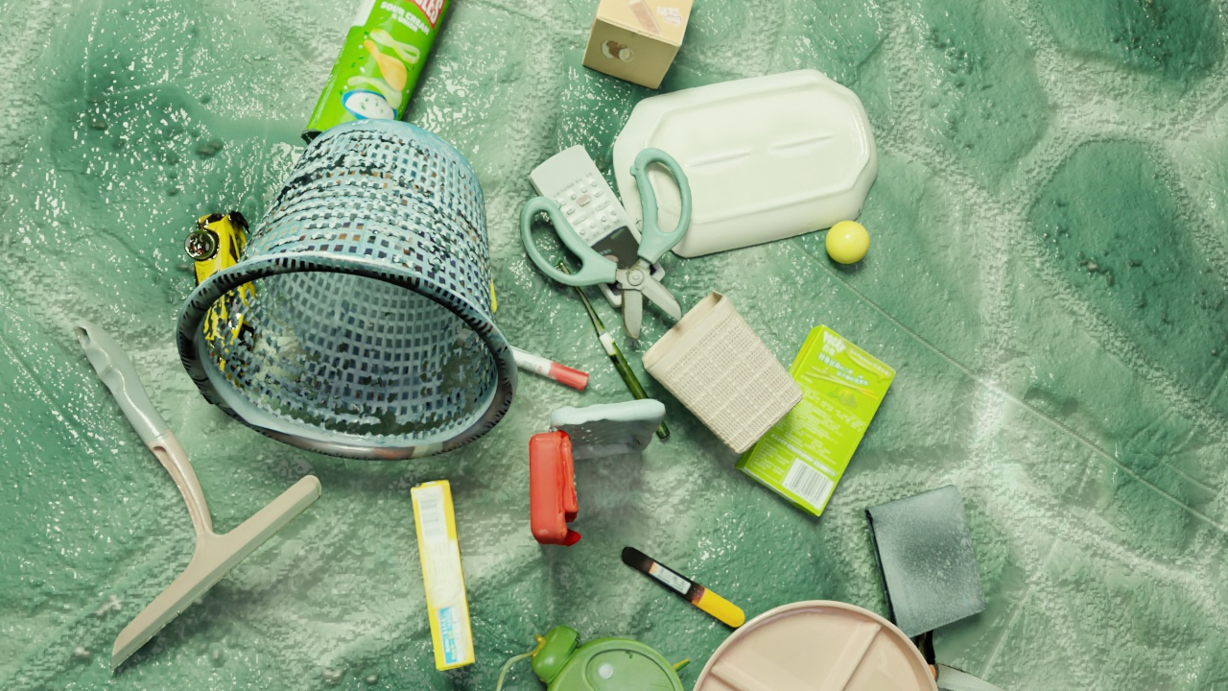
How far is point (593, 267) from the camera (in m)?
0.767
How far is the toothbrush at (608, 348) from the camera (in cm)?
79.2
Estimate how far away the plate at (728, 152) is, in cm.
82.7
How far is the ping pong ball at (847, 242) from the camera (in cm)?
83.0
